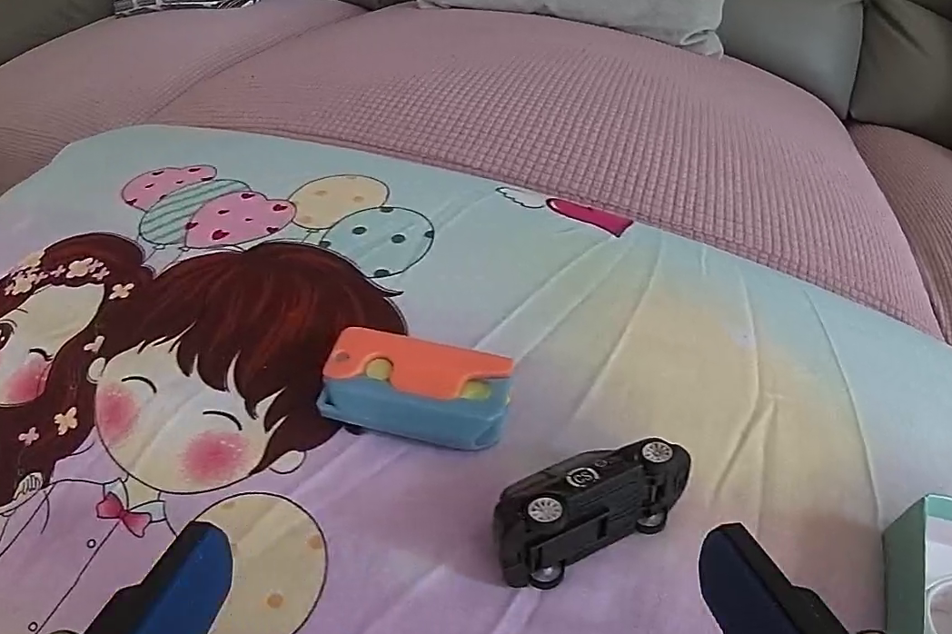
which way does the orange-and-blue toy at 436,393 need to move to get to the toy car at 582,504? left or right?
=> Right.
The toy car at 582,504 doesn't move. Which direction in the frame, up or down, does the orange-and-blue toy at 436,393 have to travel to reach it?
=> Down.
Is the orange-and-blue toy at 436,393 too wide for gripper fingers that max out at 0.02 meters?
=> Yes.
